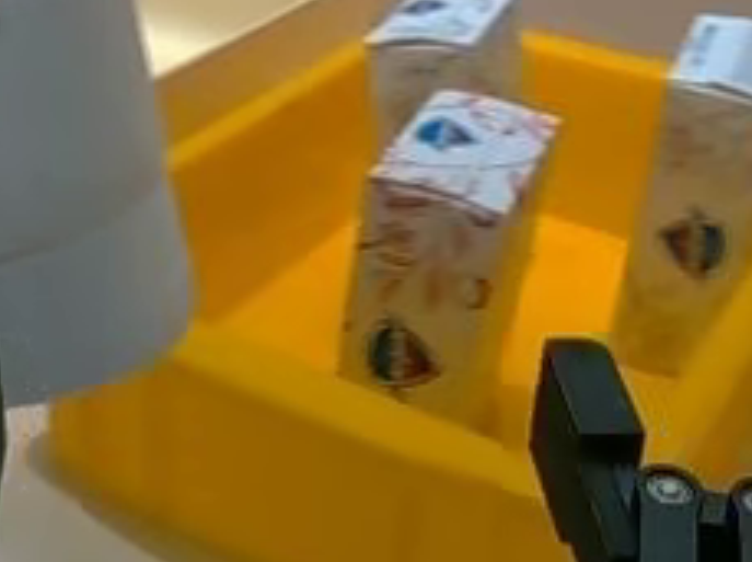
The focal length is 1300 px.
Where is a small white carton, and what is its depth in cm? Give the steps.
Location: (737, 70)
Edge pixels: (656, 370), (751, 21)
Size in pixels = √((751 − 656)² + (370 − 21)²) = 362 px
Real size ≈ 11.2 cm
Distance = focal length × real size / size in pixels = 1300 × 11.2 / 362 = 40.2 cm
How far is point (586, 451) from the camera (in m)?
0.153
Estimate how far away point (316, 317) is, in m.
0.440
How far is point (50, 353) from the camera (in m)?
0.218
